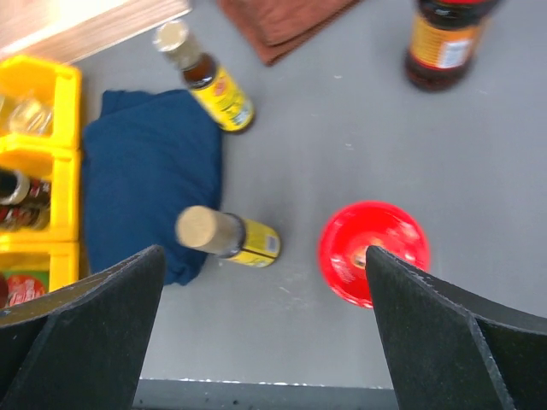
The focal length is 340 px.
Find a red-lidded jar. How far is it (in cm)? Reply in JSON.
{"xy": [449, 26], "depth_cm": 25.4}
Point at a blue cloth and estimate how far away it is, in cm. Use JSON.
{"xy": [152, 160], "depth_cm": 38.0}
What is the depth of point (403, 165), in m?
0.341
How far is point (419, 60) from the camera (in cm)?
31.2
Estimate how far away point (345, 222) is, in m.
0.211
